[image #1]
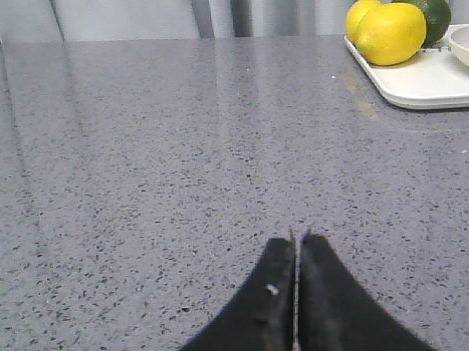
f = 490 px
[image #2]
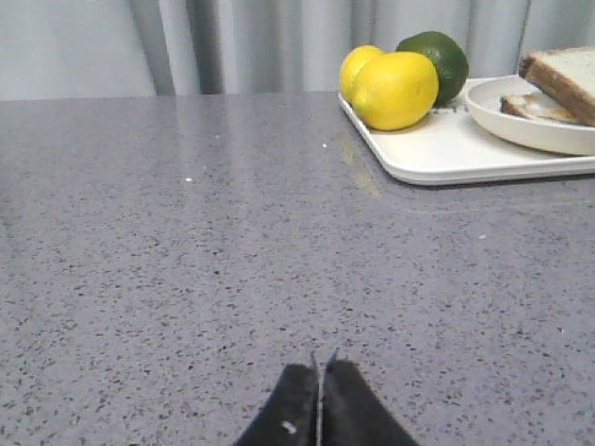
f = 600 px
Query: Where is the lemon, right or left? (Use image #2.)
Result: right
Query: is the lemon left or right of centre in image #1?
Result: right
